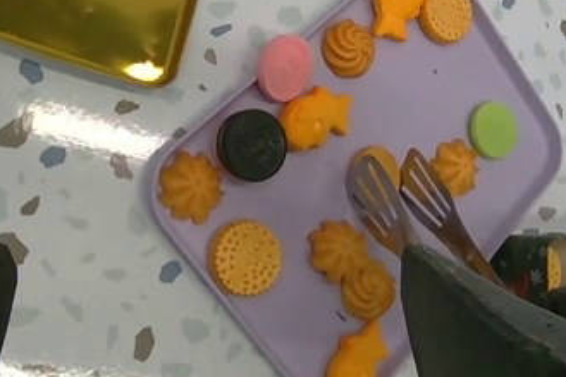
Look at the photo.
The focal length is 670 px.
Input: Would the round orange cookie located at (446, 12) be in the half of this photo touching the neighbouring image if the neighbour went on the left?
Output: No
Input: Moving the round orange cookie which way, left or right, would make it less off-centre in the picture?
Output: Left
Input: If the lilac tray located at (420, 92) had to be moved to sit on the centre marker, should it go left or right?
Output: Left
